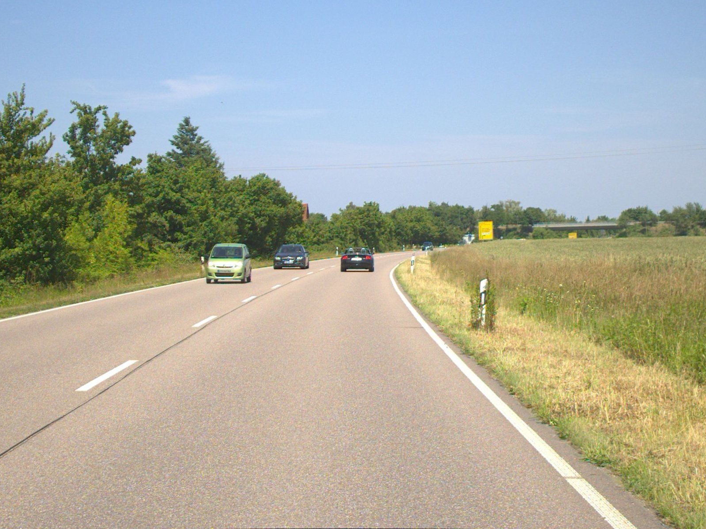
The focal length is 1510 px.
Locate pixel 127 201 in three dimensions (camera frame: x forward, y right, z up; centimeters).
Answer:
(7043, -1054, 292)

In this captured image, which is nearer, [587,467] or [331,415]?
[587,467]

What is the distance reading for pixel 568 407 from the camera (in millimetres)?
13485

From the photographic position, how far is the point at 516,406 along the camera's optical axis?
46.9 feet

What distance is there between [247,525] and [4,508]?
1401 millimetres

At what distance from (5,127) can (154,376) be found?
29114 mm

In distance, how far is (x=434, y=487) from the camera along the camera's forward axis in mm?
9528

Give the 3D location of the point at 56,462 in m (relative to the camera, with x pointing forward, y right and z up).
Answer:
(10.47, -2.06, -1.37)

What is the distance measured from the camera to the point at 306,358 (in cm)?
1977

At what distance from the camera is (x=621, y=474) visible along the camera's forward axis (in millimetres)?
10009

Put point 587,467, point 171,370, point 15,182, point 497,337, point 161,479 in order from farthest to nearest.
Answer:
point 15,182 → point 497,337 → point 171,370 → point 587,467 → point 161,479

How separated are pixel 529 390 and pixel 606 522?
6787mm

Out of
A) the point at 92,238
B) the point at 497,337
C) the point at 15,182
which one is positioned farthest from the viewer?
the point at 92,238

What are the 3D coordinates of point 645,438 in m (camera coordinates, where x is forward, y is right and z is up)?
(11.24, 2.17, -1.29)

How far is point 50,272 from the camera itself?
5115 cm

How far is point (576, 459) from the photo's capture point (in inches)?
424

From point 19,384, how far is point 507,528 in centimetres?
910

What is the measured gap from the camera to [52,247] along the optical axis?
50.9 metres

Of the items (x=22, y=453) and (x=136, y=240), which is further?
(x=136, y=240)

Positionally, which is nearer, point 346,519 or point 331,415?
point 346,519

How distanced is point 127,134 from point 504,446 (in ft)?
207

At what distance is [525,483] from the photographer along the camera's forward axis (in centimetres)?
973

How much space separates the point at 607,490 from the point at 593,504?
0.58 m
